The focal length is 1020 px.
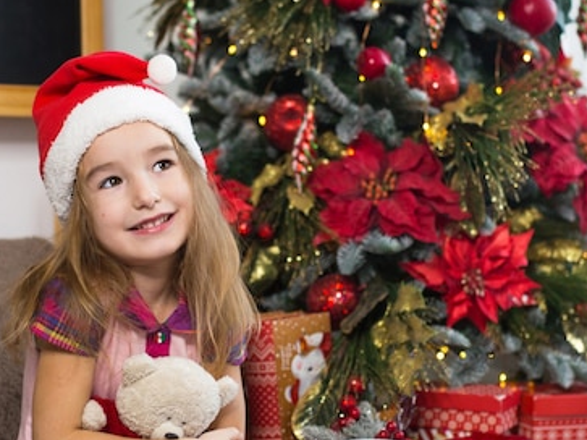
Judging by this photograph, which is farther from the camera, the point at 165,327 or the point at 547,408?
the point at 547,408

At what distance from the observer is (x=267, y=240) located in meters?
1.85

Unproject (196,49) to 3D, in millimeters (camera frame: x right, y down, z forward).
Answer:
(-185, -325, 1963)

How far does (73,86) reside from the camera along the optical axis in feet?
4.66

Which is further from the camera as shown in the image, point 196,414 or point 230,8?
point 230,8

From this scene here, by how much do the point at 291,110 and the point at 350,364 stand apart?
45 cm

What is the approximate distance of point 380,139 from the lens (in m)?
1.80

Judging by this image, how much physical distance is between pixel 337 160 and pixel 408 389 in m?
0.42

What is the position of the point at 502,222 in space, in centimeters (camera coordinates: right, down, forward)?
(39, 0, 190)

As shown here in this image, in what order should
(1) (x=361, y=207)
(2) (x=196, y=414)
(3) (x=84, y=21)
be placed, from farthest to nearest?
(3) (x=84, y=21), (1) (x=361, y=207), (2) (x=196, y=414)

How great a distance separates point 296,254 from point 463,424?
0.42 m

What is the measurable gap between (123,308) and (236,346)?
7.3 inches

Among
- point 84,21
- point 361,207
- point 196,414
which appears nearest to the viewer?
point 196,414

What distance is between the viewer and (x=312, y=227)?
1803 millimetres

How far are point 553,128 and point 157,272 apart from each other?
0.83 meters

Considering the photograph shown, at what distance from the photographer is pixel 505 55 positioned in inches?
76.8

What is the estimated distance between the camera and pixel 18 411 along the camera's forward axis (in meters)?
1.71

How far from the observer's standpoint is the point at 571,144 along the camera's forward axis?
6.20 feet

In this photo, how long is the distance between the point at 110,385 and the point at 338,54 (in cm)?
77

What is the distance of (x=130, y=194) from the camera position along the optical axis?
1352mm

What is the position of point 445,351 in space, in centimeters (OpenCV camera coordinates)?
(26, 23, 177)

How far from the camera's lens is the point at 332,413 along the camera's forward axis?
1653mm
